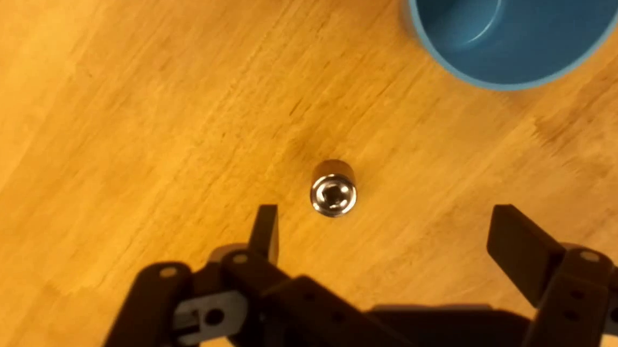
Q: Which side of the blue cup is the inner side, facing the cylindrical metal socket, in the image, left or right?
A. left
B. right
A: A. left
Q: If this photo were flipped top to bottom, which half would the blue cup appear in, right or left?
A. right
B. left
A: A. right
